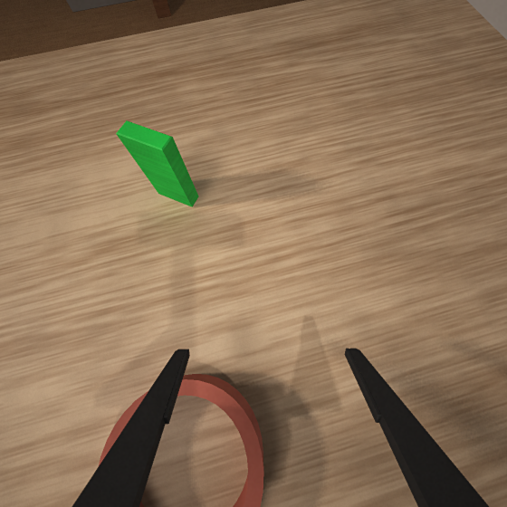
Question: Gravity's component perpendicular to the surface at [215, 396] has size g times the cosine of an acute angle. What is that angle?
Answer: 0°

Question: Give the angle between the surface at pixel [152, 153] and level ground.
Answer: 90°

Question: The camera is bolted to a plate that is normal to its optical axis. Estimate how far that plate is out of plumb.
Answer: 70°

